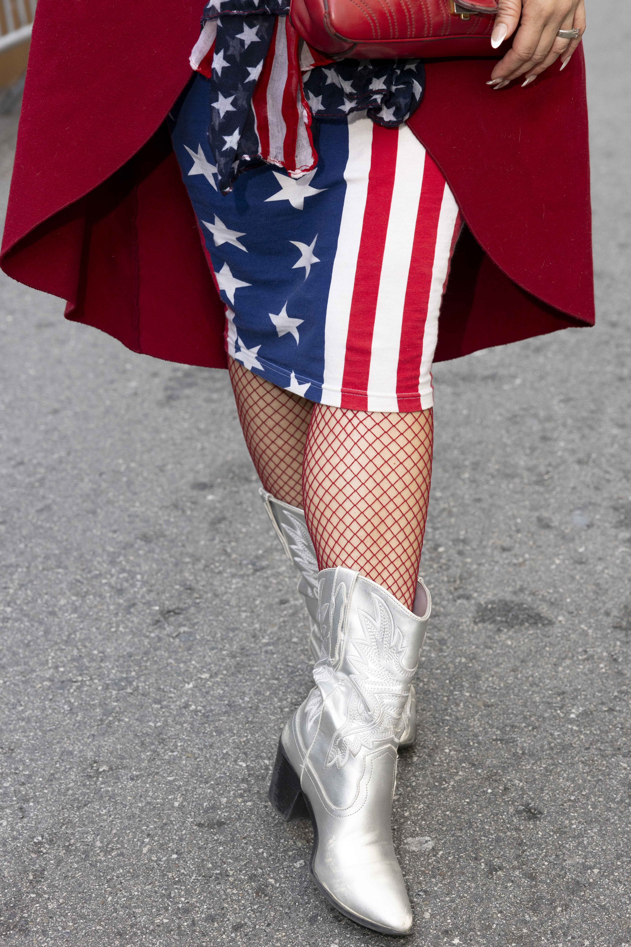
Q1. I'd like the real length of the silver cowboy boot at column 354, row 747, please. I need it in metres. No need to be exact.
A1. 0.4 m

